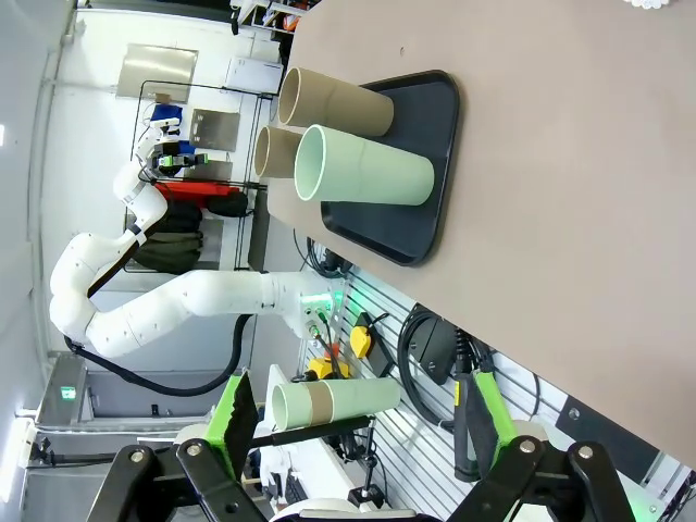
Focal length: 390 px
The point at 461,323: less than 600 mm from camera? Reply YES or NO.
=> YES
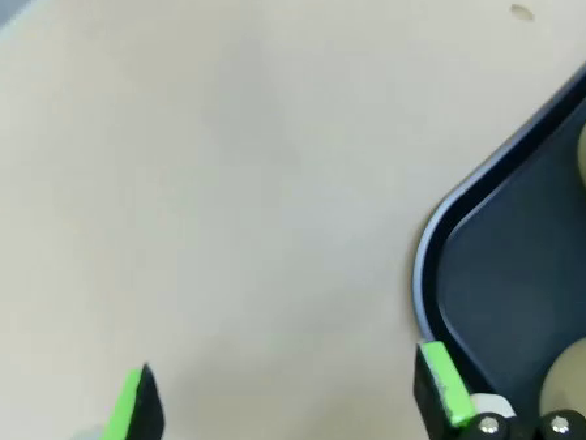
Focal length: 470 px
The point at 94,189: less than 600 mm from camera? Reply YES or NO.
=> YES
